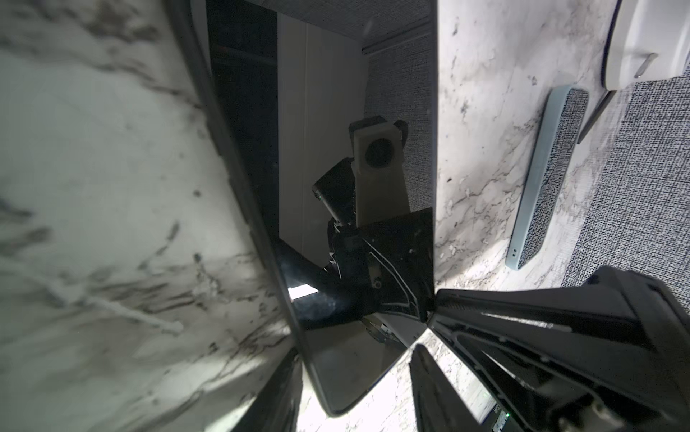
up or down, end-effector frame, gripper line to the light blue phone at (544, 175), how far
Give it in centimetres. Use signs: + is down.
=> -3.2
The light blue phone at (544, 175) right of the gripper?
=> yes
Teleop check — nudging the hand 6 cm forward, would it still be short of the light blue phone at (544, 175)?
=> yes
